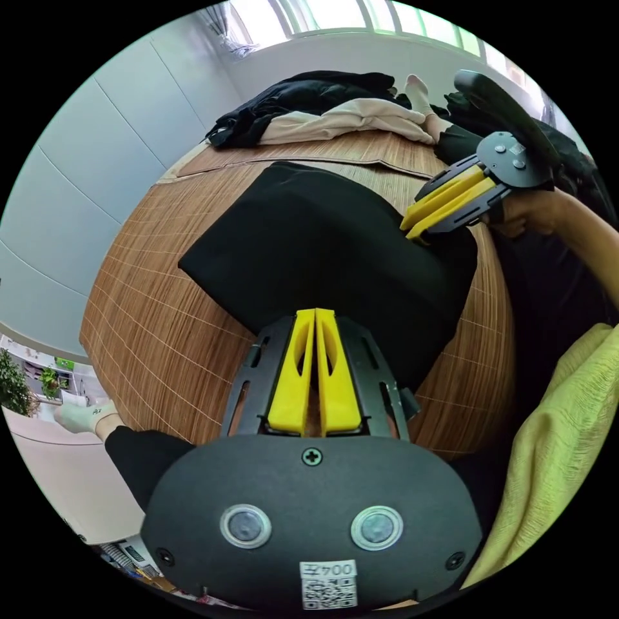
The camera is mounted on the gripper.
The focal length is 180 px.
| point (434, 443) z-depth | 17.8 centimetres |
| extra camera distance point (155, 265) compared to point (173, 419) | 11.9 centimetres |
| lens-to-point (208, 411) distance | 23.0 centimetres |
